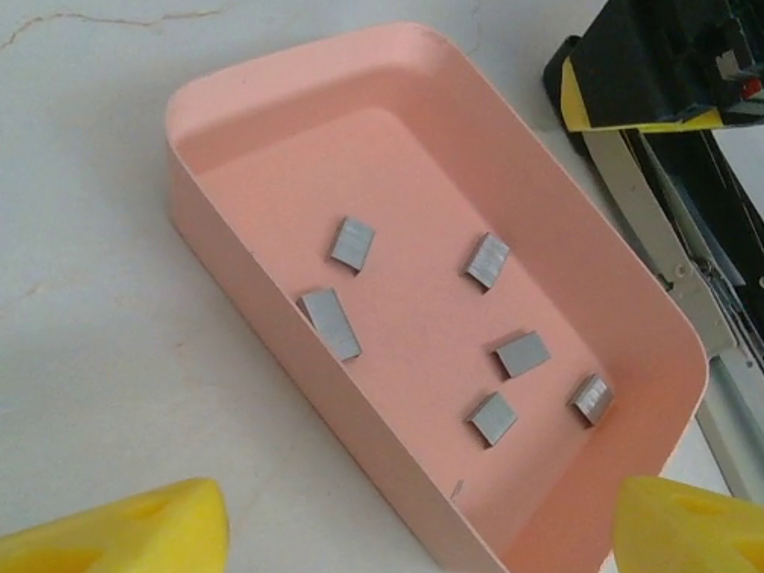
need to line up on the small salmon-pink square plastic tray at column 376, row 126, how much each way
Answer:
17 mm to the left and 23 mm up.
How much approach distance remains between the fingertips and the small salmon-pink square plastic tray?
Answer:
Around 190 mm.
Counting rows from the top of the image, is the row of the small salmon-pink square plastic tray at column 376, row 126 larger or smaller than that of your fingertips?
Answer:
Smaller.
